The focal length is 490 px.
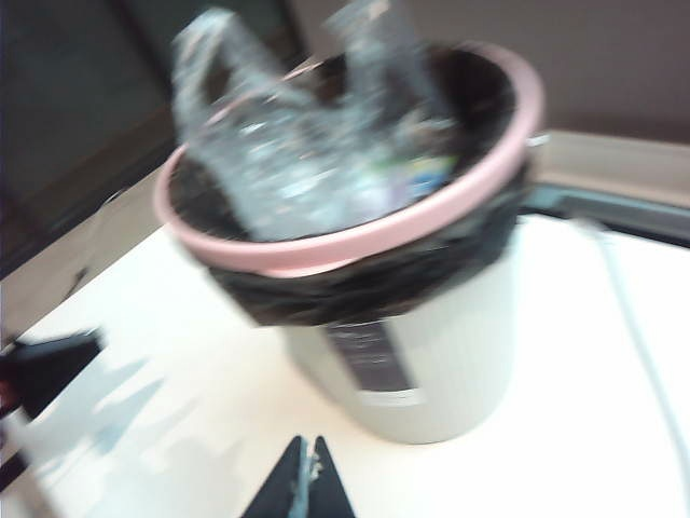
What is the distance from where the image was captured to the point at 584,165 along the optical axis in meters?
0.606

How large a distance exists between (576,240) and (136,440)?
0.518m

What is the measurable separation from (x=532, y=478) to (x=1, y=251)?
2809 mm

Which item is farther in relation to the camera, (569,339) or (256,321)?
(569,339)

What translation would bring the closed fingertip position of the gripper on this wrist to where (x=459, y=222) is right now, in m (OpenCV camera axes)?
(0.063, -0.054, 0.148)

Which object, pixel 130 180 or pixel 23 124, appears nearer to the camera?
pixel 23 124

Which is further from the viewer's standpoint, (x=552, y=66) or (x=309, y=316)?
(x=552, y=66)

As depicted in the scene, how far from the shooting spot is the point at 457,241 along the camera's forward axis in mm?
258

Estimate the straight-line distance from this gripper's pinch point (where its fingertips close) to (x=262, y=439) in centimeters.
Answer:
40.7

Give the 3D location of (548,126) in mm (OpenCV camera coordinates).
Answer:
(258, -171, 645)

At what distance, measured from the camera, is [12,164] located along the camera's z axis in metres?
2.388

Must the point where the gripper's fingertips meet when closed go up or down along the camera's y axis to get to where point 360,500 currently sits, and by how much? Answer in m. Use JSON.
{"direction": "down", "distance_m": 0.161}

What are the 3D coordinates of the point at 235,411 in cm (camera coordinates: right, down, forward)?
(-11.9, 15.8, 50.5)

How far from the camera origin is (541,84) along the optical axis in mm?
610

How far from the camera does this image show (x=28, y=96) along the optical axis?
93.26 inches

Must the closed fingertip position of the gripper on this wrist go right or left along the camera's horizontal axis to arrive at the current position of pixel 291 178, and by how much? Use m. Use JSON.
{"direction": "left", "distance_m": 0.025}

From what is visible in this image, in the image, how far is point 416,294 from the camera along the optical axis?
0.892 ft

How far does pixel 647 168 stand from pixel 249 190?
0.488 m

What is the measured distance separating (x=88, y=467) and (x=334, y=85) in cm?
45.3

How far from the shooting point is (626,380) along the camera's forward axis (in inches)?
16.24

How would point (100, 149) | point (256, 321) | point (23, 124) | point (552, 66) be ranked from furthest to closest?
point (100, 149) → point (23, 124) → point (552, 66) → point (256, 321)

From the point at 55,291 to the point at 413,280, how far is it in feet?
8.076

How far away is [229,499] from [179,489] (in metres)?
0.056

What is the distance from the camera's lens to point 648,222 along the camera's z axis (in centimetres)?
53.5

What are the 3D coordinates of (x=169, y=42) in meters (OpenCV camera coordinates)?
(-1.032, -1.220, 2.804)

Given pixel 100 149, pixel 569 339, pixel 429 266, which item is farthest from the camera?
pixel 100 149

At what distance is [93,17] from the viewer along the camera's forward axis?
8.165 ft
